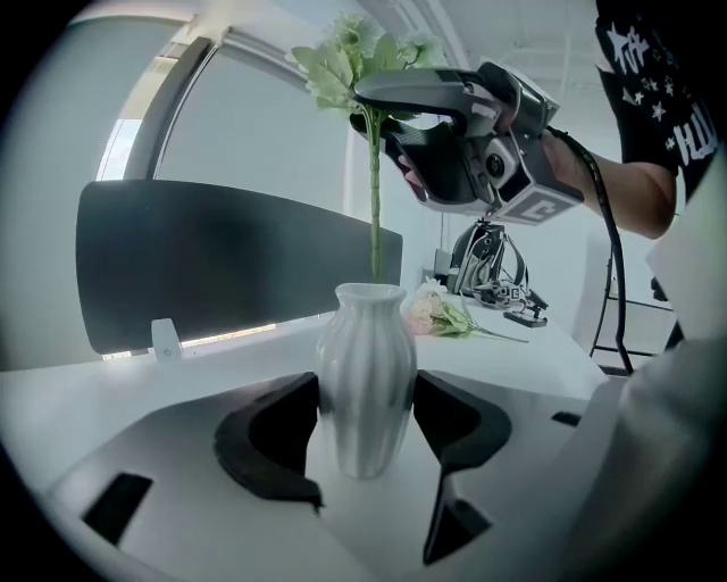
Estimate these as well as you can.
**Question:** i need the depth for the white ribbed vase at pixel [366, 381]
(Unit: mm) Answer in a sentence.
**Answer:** Looking through the camera, the white ribbed vase at pixel [366, 381] is about 67 mm away.

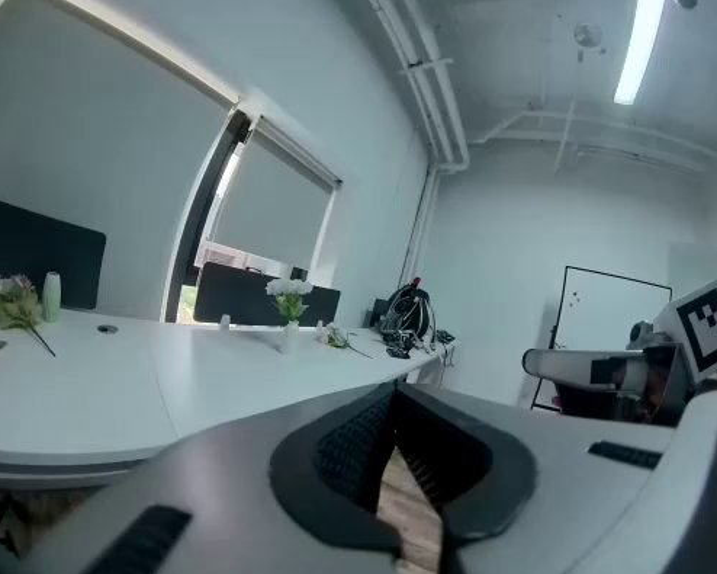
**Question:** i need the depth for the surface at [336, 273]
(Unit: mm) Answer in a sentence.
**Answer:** Looking through the camera, the surface at [336, 273] is about 1434 mm away.

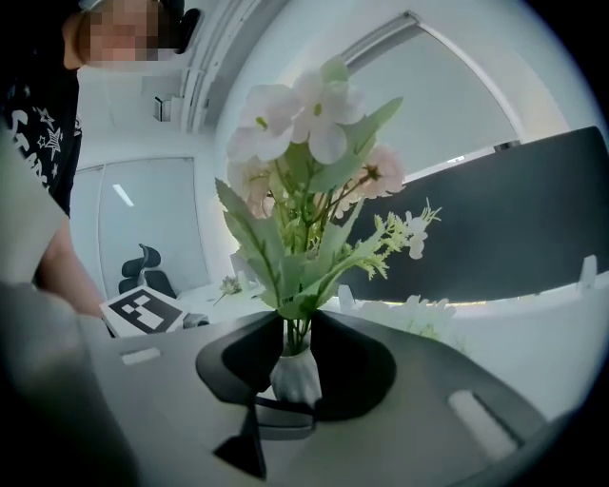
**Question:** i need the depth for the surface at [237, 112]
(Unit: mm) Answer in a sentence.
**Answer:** Looking through the camera, the surface at [237, 112] is about 872 mm away.

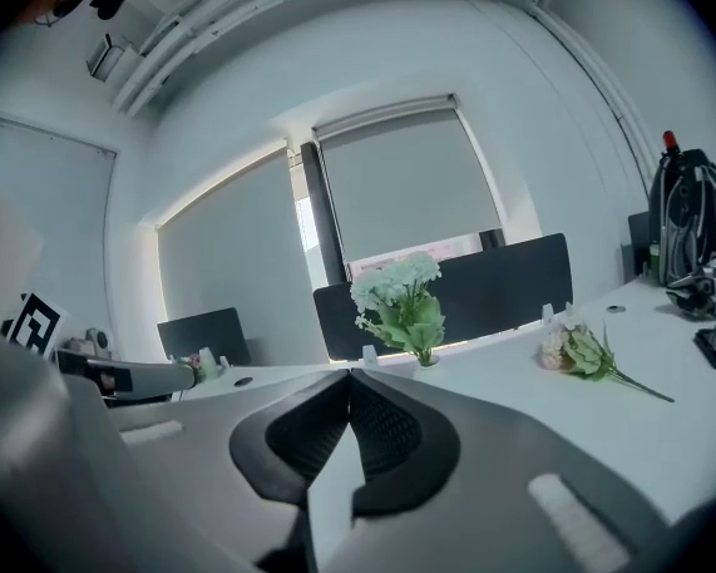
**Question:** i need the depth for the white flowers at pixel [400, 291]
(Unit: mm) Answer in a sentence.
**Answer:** Looking through the camera, the white flowers at pixel [400, 291] is about 243 mm away.

